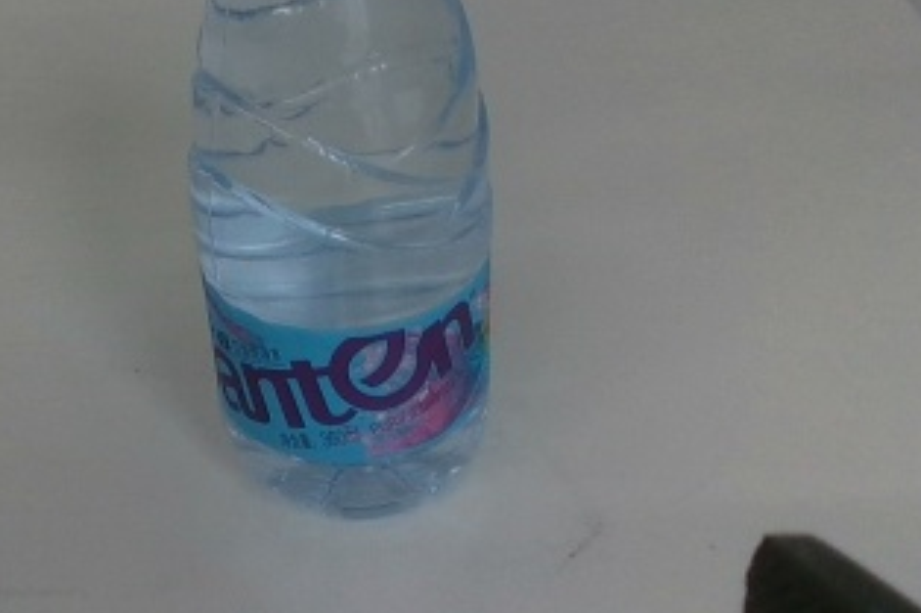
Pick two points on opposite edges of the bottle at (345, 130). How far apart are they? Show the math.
Actual size ≈ 6.0 cm
Edges: (195, 130), (485, 130)
Apparent size = 485 - 195 = 290 px
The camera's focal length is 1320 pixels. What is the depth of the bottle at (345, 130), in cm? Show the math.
Depth = focal length * actual size / apparent size = 1320 * 6.0 / 290 = 27.3 cm
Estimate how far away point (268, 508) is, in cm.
32.8
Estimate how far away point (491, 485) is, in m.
0.328
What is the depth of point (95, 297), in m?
0.402
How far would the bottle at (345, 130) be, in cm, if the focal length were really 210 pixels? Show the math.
Depth = focal length * actual size / apparent size = 210 * 6.0 / 290 = 4.3 cm
